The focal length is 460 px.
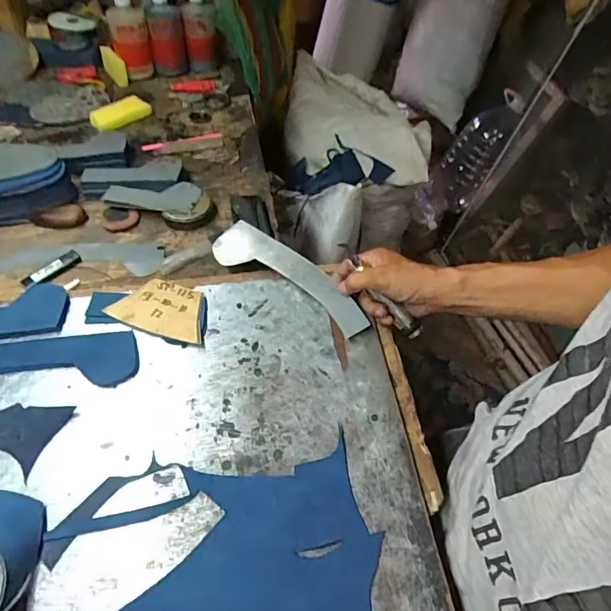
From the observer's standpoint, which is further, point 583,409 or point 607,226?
point 607,226

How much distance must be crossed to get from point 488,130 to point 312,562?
158.6 cm

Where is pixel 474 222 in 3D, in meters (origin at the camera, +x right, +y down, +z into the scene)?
(0.673, -0.330, 1.838)

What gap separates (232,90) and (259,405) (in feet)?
2.452

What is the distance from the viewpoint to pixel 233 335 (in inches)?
21.51

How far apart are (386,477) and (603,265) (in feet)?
0.945

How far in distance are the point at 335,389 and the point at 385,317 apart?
10.3 centimetres

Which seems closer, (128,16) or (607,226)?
(128,16)

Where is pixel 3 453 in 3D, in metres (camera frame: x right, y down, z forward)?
(-0.298, 0.146, 0.450)

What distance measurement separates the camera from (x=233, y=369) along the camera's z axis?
20.48 inches

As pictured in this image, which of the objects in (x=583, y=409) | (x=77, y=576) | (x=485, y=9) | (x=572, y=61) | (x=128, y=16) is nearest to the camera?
(x=583, y=409)

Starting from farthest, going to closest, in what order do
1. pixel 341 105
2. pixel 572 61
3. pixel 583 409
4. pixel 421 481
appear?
1. pixel 572 61
2. pixel 341 105
3. pixel 421 481
4. pixel 583 409

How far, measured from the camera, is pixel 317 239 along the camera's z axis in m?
1.113

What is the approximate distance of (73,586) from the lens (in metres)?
0.386

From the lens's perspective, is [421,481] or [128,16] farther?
[128,16]

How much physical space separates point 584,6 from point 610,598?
161.2 centimetres

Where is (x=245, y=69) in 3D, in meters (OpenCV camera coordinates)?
(-0.132, -0.522, 1.008)

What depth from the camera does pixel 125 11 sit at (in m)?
0.862

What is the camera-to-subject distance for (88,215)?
700 mm

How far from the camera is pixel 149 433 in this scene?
0.469 m

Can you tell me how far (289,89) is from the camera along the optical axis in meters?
1.307

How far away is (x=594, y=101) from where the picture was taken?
4.609 ft

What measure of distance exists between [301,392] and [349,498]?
119 mm
